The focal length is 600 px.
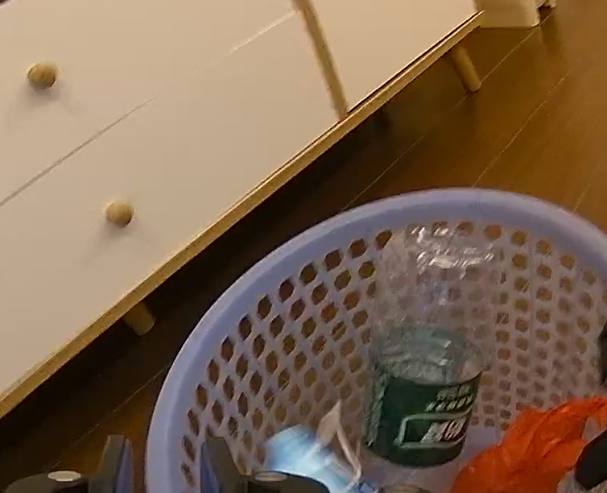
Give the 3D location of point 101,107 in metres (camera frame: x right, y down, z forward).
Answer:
(-0.172, -0.125, 0.493)

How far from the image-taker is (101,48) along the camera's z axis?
18.97 inches

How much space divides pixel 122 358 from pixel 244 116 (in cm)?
30.8

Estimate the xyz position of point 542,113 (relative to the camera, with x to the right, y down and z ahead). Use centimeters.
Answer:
(36.2, -19.8, 82.8)

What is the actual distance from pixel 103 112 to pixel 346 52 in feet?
1.05

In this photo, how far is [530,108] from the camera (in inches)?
33.60

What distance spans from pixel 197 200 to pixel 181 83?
0.381 ft

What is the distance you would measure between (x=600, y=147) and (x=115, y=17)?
0.61 metres

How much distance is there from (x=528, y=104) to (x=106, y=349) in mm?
706

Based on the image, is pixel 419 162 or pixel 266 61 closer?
pixel 266 61

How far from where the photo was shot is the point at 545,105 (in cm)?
84.1

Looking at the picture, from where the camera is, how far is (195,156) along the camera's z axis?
0.57 meters

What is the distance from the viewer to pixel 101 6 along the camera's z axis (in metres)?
0.47

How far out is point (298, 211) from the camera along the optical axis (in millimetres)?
809

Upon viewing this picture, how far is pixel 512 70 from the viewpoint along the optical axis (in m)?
0.97

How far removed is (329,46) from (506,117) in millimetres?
327

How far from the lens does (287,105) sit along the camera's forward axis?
0.64m

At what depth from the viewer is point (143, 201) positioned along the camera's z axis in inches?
21.23

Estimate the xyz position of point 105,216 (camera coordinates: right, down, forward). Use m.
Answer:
(-0.176, -0.029, 0.515)
